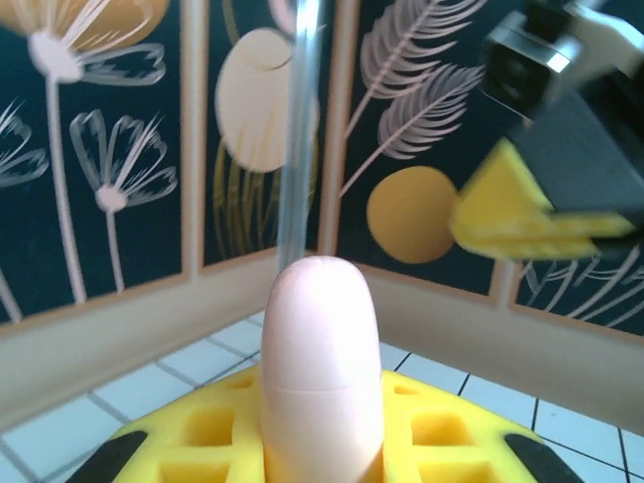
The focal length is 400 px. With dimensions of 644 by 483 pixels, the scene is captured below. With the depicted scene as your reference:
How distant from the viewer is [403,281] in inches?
29.89

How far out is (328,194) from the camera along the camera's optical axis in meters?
0.819

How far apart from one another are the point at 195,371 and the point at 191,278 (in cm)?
16.1

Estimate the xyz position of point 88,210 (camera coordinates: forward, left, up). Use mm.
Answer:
(503, 295, 42)

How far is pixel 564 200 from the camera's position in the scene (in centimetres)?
14.8

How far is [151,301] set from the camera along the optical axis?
611mm

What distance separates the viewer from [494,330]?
68.0 centimetres

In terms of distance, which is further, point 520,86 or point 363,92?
point 363,92

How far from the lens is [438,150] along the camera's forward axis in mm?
685

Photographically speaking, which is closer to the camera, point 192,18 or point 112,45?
point 112,45

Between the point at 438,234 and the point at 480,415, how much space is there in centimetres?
66.8

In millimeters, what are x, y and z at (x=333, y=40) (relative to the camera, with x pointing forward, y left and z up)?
(752, -26, 385)

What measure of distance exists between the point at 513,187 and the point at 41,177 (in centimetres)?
49.6

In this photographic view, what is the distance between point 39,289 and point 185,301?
22.9 centimetres

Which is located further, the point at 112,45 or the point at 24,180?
the point at 112,45

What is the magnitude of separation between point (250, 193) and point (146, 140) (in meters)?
0.235

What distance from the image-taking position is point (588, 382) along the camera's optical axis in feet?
2.017

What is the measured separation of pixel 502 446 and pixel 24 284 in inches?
21.46

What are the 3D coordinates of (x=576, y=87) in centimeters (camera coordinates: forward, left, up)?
(15.8, -10.3, 6.3)

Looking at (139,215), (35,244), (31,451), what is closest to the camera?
(31,451)

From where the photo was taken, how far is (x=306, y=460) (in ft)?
0.184

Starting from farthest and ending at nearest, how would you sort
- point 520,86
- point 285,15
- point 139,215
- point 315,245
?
1. point 315,245
2. point 285,15
3. point 139,215
4. point 520,86

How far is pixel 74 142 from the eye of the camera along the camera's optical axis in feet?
1.555
